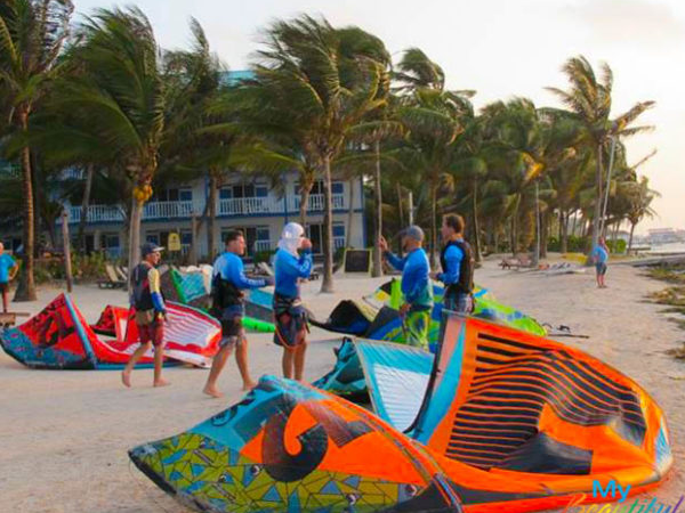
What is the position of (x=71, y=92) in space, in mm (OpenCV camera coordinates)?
(-6146, -3713, 19265)

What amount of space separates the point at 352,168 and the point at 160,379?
19781mm

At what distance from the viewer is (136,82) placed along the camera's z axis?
1938 centimetres

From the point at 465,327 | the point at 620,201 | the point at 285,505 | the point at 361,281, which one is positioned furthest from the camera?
the point at 620,201

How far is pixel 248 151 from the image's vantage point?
942 inches

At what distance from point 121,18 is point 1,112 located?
538cm

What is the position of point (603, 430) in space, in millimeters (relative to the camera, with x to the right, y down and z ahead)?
(1423, 951, 4728)

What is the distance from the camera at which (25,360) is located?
401 inches

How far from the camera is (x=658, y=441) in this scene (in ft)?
16.5

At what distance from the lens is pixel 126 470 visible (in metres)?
5.27

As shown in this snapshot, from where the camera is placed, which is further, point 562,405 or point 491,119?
point 491,119

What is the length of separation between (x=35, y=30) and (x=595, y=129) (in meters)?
26.7

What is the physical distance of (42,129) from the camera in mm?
20185

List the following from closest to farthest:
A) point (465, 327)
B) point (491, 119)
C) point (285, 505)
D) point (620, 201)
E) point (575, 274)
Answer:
point (285, 505), point (465, 327), point (575, 274), point (491, 119), point (620, 201)

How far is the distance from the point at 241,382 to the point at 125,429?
229 cm

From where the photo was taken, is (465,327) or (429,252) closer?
(465,327)

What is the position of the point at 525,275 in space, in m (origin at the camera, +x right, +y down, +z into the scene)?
(7.34, 0.76, 34.63)

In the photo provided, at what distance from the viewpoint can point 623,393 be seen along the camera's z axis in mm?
5064

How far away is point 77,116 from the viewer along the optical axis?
20.0 meters

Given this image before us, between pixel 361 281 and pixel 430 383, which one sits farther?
pixel 361 281

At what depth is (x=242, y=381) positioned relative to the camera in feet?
28.6

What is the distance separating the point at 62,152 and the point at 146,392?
13.5m

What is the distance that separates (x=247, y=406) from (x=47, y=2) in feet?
59.4
